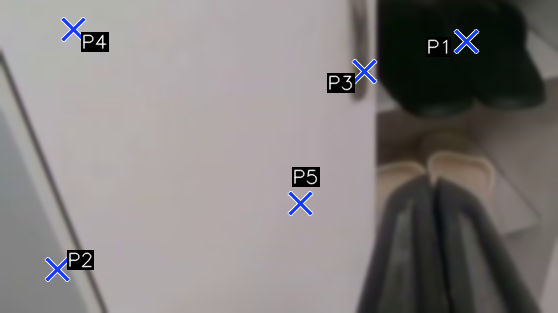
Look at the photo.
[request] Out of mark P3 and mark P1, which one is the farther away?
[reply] mark P1
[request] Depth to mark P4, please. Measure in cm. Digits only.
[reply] 42.7
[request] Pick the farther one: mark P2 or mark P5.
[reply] mark P2
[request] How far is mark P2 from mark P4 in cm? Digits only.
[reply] 48.8
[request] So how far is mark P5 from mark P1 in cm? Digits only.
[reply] 21.9
